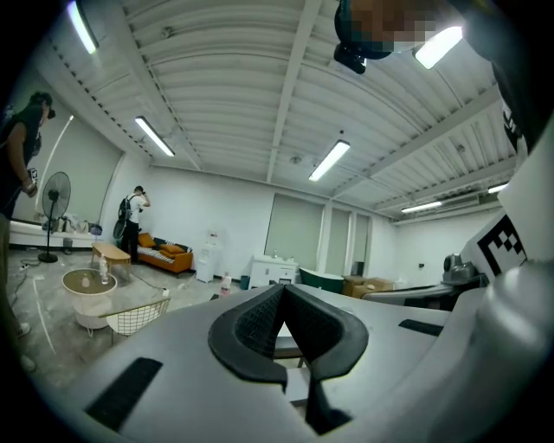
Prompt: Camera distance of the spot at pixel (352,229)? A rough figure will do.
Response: 377cm

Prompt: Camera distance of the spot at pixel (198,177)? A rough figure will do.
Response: 319cm

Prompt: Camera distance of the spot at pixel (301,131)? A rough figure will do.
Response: 172cm

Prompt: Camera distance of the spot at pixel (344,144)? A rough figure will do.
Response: 142cm

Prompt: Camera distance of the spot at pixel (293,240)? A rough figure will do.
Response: 348cm

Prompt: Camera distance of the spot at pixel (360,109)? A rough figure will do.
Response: 113cm

